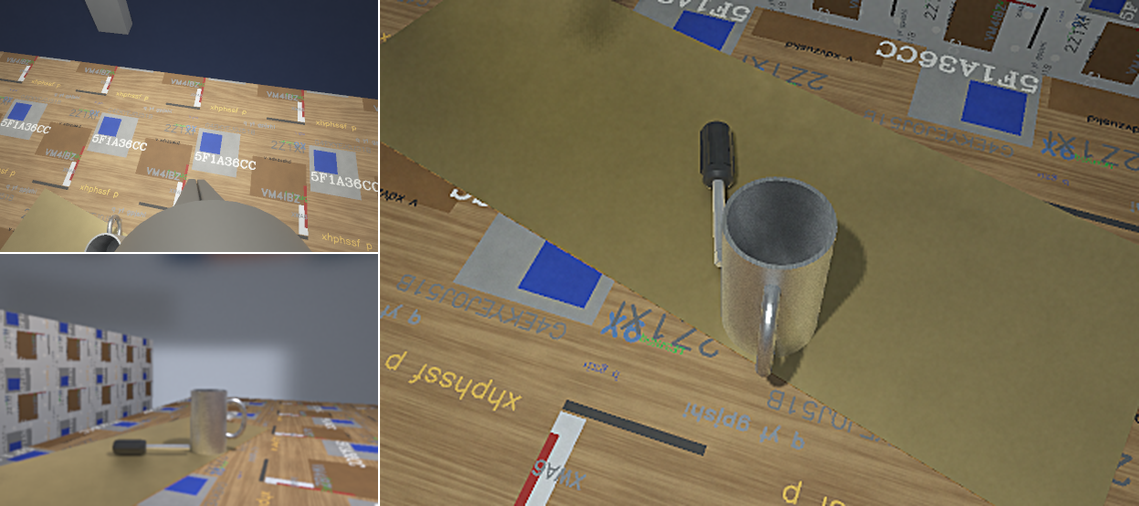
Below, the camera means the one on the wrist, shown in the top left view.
Is the mug right of the gripper or left of it?
left
How deep is the mug relative to the fingertips, in the gripper's pointing direction (centimeters)? Number only.
28.8
wrist camera vertical offset from the gripper axis to the mug
Answer in centimeters.
down 23.8
